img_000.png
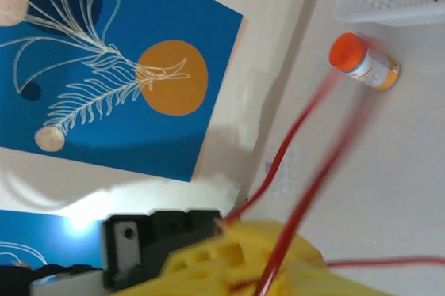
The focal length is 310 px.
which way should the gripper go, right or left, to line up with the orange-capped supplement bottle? right
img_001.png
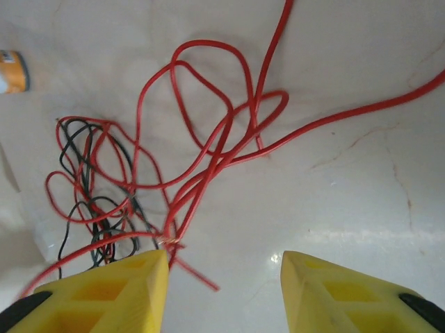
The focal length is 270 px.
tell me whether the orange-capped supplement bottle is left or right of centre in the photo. left
